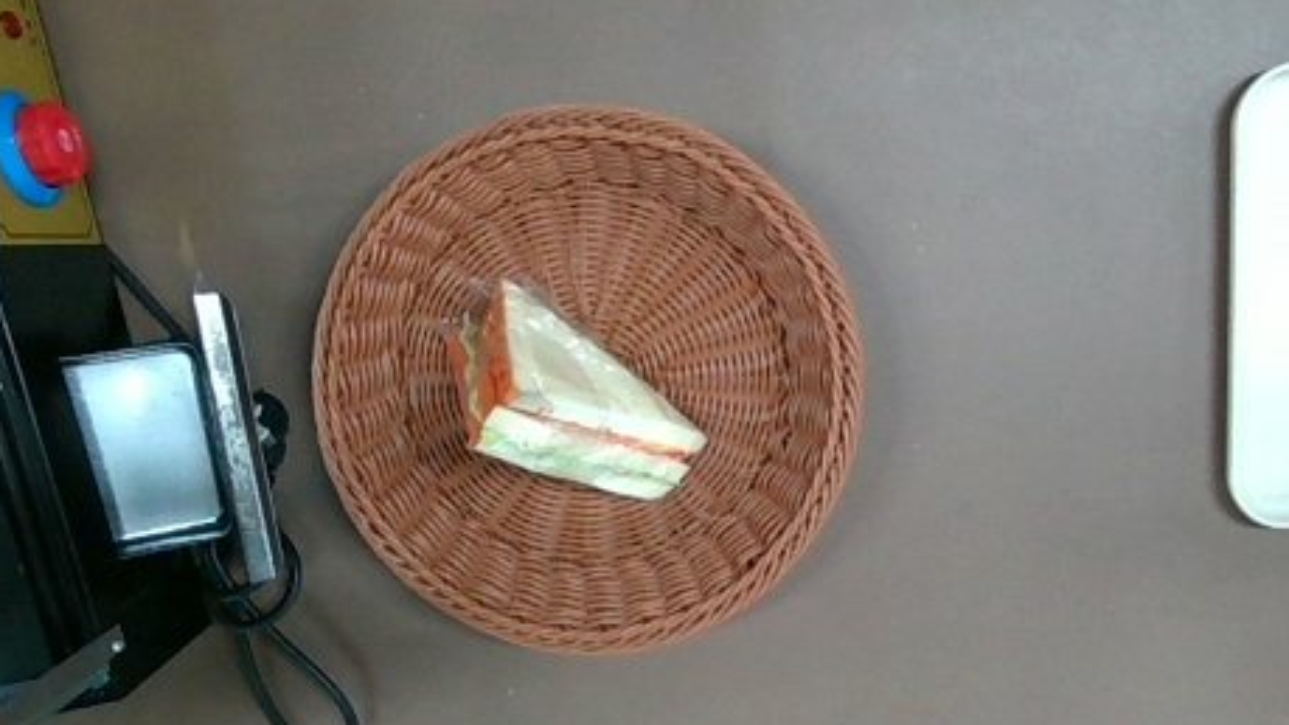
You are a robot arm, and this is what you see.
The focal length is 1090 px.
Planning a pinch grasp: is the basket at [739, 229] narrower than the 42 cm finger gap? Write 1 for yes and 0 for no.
1
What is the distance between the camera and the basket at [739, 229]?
59.0 cm
